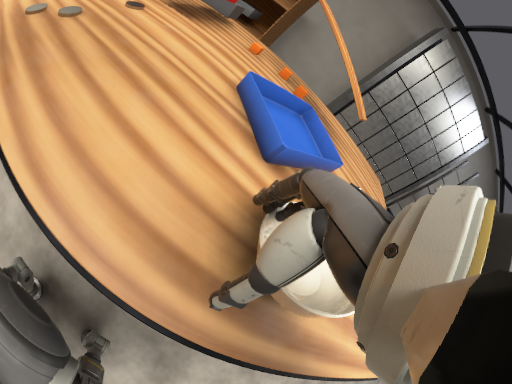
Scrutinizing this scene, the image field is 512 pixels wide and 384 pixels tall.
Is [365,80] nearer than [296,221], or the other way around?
[296,221]

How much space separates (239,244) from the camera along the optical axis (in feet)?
0.639

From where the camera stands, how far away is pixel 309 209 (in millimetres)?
82

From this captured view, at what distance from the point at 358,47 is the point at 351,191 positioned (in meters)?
3.399

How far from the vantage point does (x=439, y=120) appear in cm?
162.9

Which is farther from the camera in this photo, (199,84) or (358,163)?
(358,163)

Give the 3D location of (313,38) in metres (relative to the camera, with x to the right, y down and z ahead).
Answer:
(0.896, -2.393, 2.299)

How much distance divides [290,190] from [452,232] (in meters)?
0.109

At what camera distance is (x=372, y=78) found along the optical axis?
1.751 meters

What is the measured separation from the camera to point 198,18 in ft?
1.396

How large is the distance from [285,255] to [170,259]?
0.361ft

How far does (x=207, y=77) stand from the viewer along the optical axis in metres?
0.294

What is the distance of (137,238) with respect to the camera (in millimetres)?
132

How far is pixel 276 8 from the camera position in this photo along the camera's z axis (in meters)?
1.594

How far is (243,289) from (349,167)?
605mm

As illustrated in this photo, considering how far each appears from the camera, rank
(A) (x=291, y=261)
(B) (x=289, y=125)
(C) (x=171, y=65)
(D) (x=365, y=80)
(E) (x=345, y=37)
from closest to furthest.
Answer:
(A) (x=291, y=261)
(C) (x=171, y=65)
(B) (x=289, y=125)
(D) (x=365, y=80)
(E) (x=345, y=37)

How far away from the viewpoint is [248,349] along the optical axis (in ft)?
0.469

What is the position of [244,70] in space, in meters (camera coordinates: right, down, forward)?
(-0.028, -0.292, 0.408)

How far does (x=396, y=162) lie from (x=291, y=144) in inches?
107.39

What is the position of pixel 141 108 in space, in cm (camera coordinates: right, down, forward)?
(-13.1, -9.5, 18.3)

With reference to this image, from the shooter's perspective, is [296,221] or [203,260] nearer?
[296,221]

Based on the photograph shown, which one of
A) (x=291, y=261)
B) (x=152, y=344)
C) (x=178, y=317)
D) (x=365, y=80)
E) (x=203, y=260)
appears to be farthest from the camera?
(x=365, y=80)

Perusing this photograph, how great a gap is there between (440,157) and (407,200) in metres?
1.830
